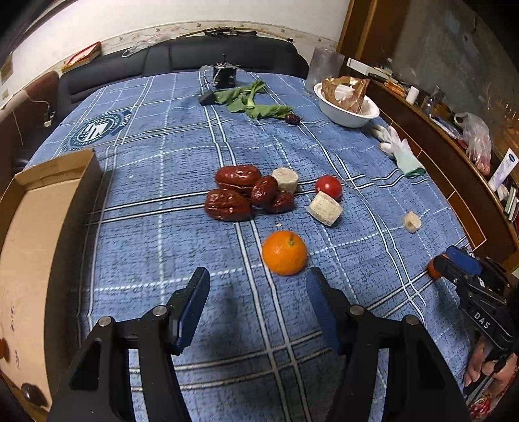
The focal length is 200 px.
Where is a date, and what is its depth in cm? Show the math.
Location: (224, 204)
Edges: (205, 202), (251, 207)
Size in pixels = √((251 - 205)² + (207 - 202)²) = 46 px
Physical size ≈ 4.1 cm
Distance from the camera = focal length · physical size / size in pixels = 200 · 4.1 / 46 = 17.8 cm
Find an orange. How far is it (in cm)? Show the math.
Location: (283, 252)
Edges: (261, 253), (307, 253)
Size in pixels = 307 - 261 = 46 px
Physical size ≈ 3.4 cm
Distance from the camera = focal length · physical size / size in pixels = 200 · 3.4 / 46 = 14.8 cm
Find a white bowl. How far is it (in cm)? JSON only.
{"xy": [348, 119], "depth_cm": 32.4}
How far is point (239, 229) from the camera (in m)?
0.179
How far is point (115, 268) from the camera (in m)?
0.135
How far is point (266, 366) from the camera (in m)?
0.112
